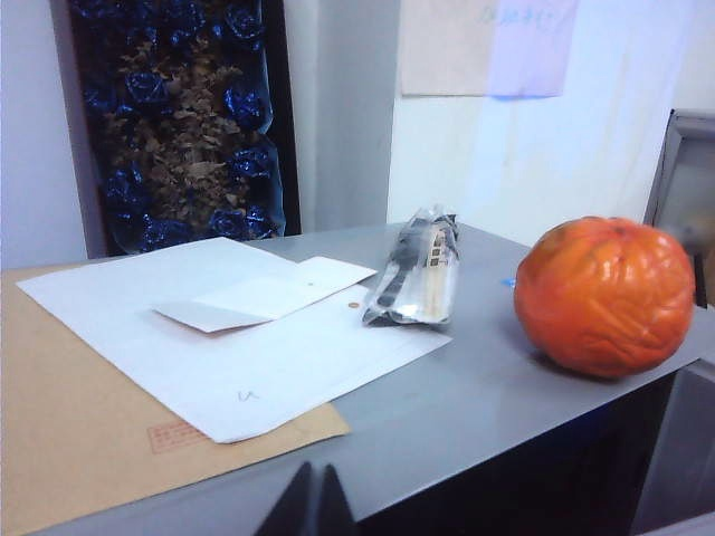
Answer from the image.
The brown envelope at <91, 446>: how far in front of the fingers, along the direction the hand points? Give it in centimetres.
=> 6
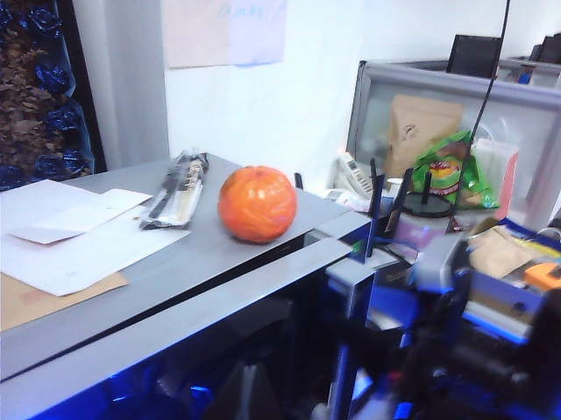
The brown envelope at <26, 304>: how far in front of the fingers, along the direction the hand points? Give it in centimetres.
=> 15
